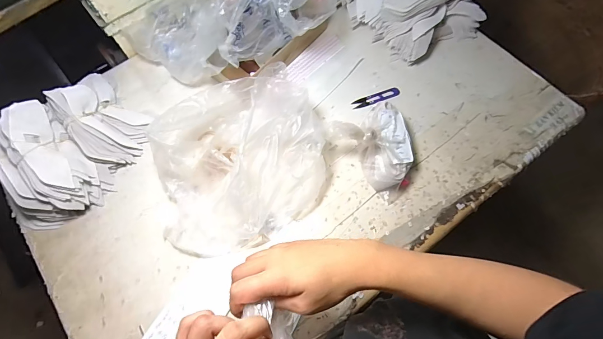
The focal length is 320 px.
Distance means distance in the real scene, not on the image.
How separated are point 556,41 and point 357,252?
65.05 inches

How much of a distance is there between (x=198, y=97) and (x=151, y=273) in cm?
31.5

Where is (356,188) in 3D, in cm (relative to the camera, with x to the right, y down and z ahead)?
(10.4, 3.7, 61.1)

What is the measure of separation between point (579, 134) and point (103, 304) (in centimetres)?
176.9

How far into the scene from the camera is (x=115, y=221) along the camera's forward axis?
60.1 centimetres

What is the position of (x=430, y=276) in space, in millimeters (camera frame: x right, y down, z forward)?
(128, 107, 323)

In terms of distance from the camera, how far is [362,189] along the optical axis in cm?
60.9

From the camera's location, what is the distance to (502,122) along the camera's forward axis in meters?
0.669

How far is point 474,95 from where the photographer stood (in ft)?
2.300

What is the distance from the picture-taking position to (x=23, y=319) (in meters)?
1.387

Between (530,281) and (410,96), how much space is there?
46.0 centimetres

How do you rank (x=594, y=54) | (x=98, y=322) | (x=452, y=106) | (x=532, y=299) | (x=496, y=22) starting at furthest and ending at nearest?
(x=496, y=22) > (x=594, y=54) > (x=452, y=106) > (x=98, y=322) > (x=532, y=299)

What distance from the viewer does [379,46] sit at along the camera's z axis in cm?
75.2

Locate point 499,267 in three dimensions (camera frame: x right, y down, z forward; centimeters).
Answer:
(20.7, 10.2, 33.8)

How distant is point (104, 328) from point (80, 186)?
242 mm

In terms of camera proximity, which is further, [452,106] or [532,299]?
[452,106]

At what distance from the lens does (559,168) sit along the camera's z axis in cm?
136.7

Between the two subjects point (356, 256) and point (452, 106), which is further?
point (452, 106)

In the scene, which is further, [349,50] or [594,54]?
[594,54]

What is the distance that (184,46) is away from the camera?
71.2 cm

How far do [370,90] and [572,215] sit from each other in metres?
1.279

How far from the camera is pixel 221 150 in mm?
582

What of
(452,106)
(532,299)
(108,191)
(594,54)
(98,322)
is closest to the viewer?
(532,299)
